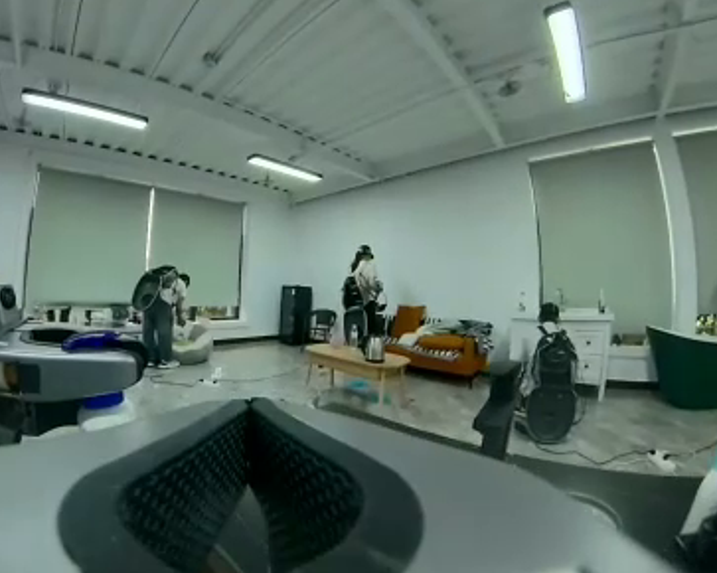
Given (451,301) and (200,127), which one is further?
(451,301)

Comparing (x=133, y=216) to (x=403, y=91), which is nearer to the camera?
(x=403, y=91)

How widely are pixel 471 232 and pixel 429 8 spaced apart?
2.77 meters

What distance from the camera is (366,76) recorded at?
7.828 ft

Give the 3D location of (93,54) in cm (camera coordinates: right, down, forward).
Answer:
(-196.3, -190.1, 131.8)

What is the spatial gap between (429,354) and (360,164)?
9.030ft

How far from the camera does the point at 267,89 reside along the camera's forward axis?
7.850 feet

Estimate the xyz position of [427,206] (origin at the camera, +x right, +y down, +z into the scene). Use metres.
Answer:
(1.018, -1.118, 4.344)

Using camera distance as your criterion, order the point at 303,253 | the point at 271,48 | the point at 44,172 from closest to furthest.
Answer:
the point at 271,48 → the point at 44,172 → the point at 303,253

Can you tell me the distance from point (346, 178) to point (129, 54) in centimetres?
375.0

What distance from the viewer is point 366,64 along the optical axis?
2225 mm

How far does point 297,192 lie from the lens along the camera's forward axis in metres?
5.60

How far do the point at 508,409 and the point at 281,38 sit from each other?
8.270 ft

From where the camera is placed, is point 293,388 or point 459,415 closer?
point 459,415

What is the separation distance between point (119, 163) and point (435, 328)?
4908mm

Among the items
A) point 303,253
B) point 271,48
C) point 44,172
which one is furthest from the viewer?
point 303,253

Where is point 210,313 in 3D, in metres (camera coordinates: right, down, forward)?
(-2.469, 0.500, 4.628)

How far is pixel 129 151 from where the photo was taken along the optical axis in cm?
310.2

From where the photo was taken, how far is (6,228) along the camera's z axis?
1.97 metres

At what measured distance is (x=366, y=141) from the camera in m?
3.69

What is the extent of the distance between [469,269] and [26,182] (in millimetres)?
6031

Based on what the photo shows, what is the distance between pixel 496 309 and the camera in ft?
12.56

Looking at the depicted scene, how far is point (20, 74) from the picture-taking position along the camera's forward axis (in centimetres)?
110.2
